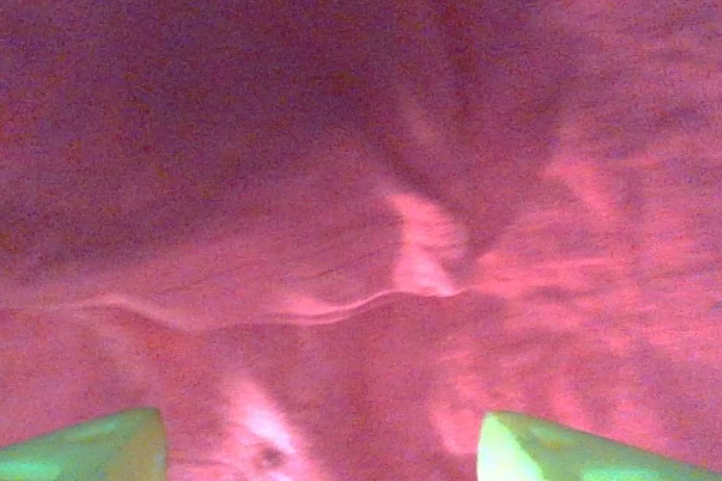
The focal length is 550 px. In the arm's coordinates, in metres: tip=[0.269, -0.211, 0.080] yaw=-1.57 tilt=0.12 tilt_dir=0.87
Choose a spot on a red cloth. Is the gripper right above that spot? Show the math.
Red cloth: at (330, 183)
Where the gripper would land: (344, 265)
Error right in the image ≈ -0.004 m
Error up in the image ≈ 0.024 m
Image right, in the arm's axes = (cos(yaw), sin(yaw)) = (cos(-1.57), sin(-1.57)) = (0.001, -1.000)
Image up, in the arm's axes = (-sin(yaw), cos(yaw)) = (1.000, 0.001)
Move = error right · image right + error up · image up = -0.004 · (0.001, -1.000) + 0.024 · (1.000, 0.001) = (0.024, 0.004) m
Target = tip + move = (0.269, -0.211) + (0.024, 0.004) = (0.293, -0.207) m
Distance to move = √(0.024² + 0.004²) = 0.024 m
Lined up (within 0.02 m)? 0.024 ≥ 0.02, so no
